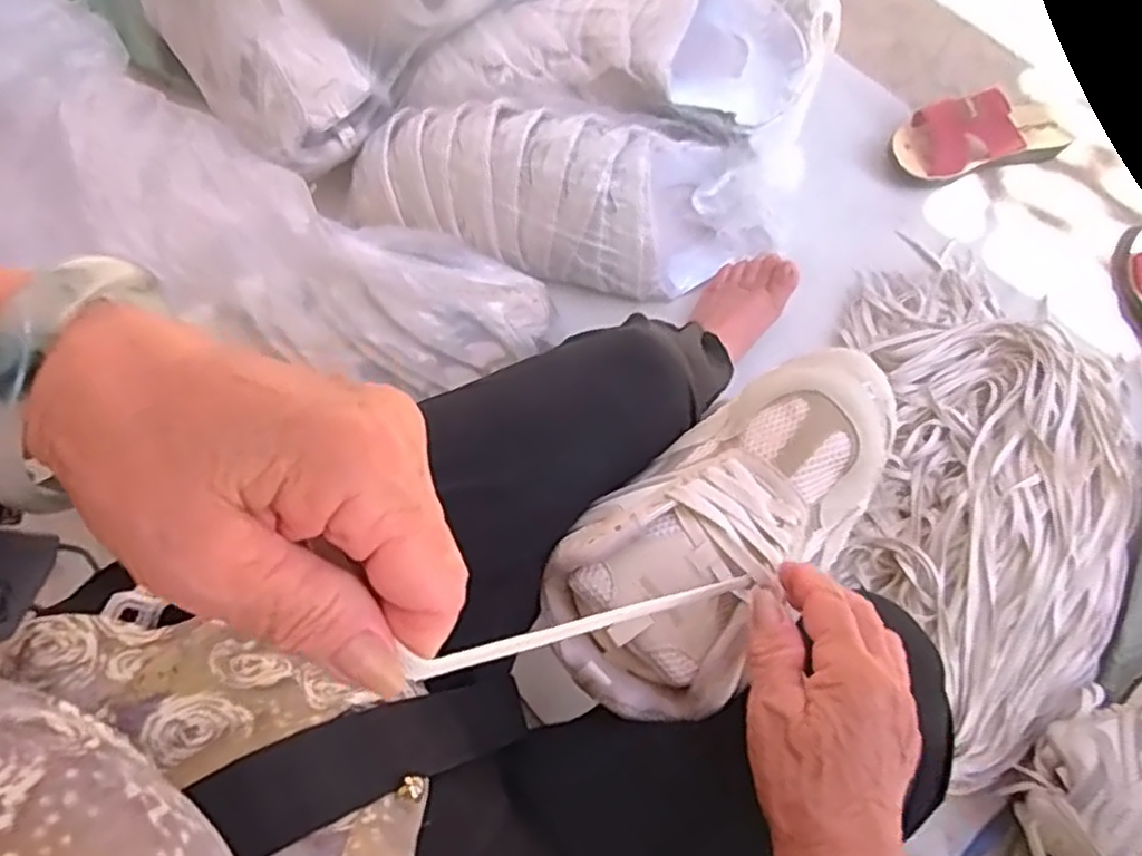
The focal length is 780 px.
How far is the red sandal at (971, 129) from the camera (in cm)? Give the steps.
Opposite edges: (891, 154), (1052, 116)
Real span ~ 19.7 cm
Apparent span = sqrt((1052 - 891)**2 + (154 - 116)**2) = 165 px
Depth = focal length * real span / apparent span = 780 * 19.7 / 165 = 93.1 cm
